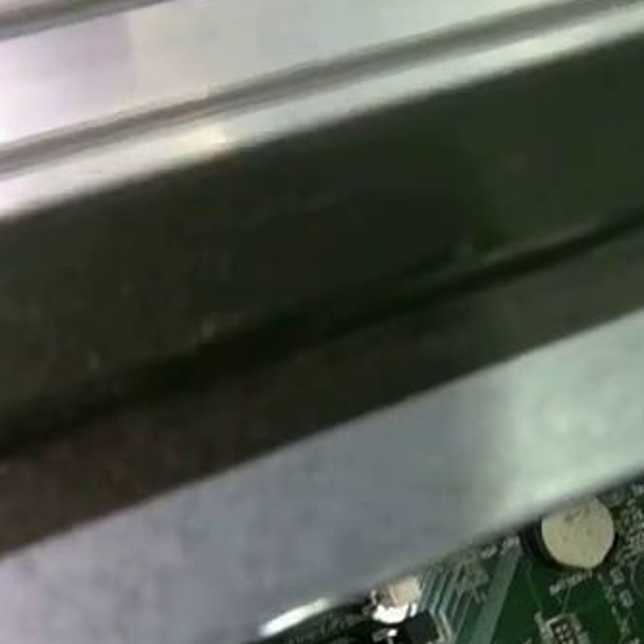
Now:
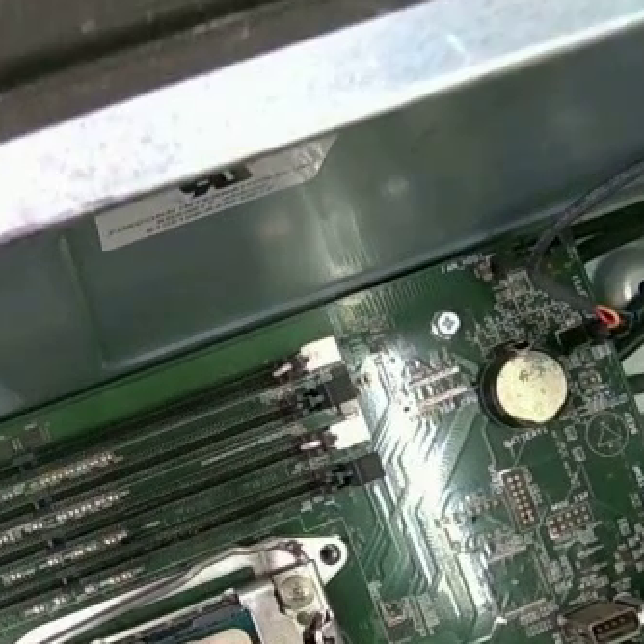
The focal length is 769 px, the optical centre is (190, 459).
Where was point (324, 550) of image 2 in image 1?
out of view
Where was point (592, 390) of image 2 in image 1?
[635, 529]
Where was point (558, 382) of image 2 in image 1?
[604, 523]
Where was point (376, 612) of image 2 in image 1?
out of view
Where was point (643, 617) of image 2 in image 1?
out of view
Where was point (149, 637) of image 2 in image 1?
out of view
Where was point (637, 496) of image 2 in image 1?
out of view
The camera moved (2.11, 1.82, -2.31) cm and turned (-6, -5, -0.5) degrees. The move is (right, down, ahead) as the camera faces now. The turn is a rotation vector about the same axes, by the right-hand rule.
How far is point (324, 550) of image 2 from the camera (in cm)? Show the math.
In image 1: out of view, so can't triangulate
Depth by eye ~ 20.3 cm
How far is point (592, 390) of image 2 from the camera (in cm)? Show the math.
In image 1: (635, 529)
Lens distortion: small
With the camera's turn undone = (635, 529) rotated by (6, 5, 0.5) degrees = (727, 454)
Shift in x = 727 - 592 = 135 px
Pixels from centre = 727 - 190 = 537 px
Depth = (focal length * move right - pixels from centre * move ahead) / shift = (769 * 2.11 - 537 * (-2.31)) / 135 = (1622.59 - (-1240.47)) / 135 = 2863.06 / 135 = 21.2 cm
